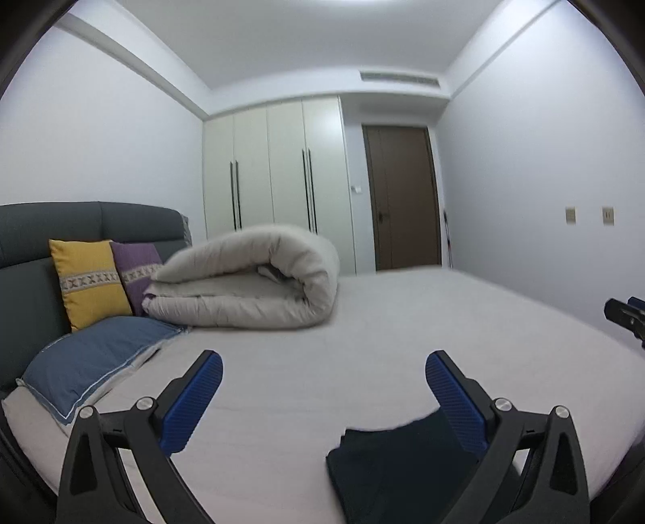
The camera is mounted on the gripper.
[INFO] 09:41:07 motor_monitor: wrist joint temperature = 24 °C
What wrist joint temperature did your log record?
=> The log recorded a wrist joint temperature of 24 °C.
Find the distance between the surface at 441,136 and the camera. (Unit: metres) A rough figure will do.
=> ~2.6 meters
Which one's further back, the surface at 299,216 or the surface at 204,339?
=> the surface at 299,216
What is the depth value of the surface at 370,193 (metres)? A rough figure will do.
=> ~3.1 meters
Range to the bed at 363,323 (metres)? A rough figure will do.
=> ~0.9 meters
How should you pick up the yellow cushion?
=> Gently grip one edge or corner.
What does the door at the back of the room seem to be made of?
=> It seems to be made of wood or a wood-like material.
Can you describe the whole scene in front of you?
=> You are in a bedroom with plain pale walls, looking across a bed with a dark headboard, cushions and a rolled-up quilt. A dark folded cloth lies on the bed near your grippers. Behind the bed are tall pale wardrobes with dark handles and a closed brown door.
